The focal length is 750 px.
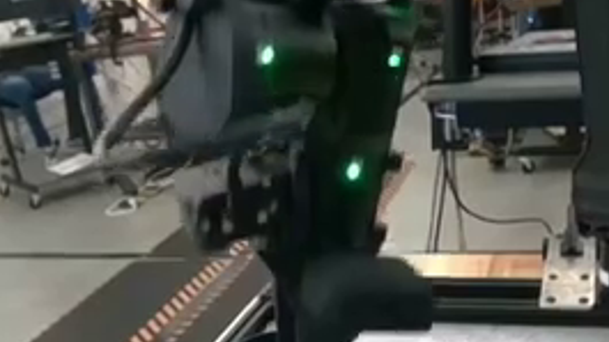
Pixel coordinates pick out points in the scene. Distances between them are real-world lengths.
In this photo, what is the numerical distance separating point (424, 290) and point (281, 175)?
95 millimetres

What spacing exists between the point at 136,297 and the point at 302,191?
2927 mm

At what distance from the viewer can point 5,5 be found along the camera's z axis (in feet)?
14.624

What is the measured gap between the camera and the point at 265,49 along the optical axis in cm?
34.7

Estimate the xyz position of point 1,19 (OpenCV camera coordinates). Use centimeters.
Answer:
(-173.6, -85.1, 446.8)

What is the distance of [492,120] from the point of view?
111.5 centimetres

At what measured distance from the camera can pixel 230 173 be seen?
37.6 cm

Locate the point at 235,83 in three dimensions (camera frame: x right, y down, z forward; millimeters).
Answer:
(-31, -38, 343)

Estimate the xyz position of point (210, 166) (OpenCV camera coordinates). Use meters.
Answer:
(-0.046, -0.001, 0.374)

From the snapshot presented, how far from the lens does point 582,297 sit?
70.5cm

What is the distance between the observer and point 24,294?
132.82 inches

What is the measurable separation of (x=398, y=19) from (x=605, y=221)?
346 millimetres

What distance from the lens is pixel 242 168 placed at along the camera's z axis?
0.376 meters

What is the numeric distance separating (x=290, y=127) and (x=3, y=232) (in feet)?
14.396

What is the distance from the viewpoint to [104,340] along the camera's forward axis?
9.159 feet

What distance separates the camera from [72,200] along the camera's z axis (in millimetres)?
4900
